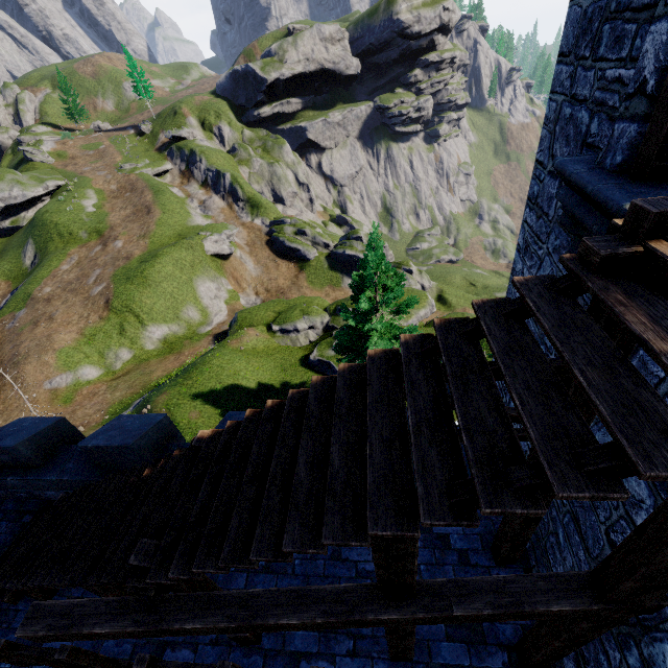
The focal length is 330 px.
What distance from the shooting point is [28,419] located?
8.93m

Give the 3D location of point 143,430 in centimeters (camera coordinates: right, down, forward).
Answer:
(-441, 223, 773)

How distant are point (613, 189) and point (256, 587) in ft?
27.4

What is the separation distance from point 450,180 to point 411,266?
4593 centimetres

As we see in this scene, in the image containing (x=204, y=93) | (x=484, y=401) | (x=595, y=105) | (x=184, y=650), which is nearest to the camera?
(x=484, y=401)

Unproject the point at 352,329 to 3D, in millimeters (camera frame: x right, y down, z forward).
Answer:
(1126, -290, 20594)

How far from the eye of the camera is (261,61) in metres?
59.8

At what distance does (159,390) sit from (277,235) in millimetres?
26426

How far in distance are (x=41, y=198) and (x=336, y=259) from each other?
42.3m

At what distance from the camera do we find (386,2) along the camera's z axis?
61688 mm

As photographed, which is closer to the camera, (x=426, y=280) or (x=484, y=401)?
(x=484, y=401)

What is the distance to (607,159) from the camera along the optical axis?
3.47 m

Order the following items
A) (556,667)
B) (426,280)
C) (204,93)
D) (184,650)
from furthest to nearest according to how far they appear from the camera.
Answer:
(204,93)
(426,280)
(184,650)
(556,667)

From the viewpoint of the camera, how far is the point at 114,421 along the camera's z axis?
833 centimetres

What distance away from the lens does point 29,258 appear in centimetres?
4075

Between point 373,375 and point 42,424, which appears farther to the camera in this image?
point 42,424

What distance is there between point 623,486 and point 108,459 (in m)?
9.27

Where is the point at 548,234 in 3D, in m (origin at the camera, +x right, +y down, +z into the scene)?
(3.51, -1.63, 5.47)

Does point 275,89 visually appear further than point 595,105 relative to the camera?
Yes

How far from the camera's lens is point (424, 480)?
87.6 inches

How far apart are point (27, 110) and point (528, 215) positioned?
94.9m

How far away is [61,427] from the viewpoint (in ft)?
29.0

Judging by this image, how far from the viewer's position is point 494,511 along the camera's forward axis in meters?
1.87
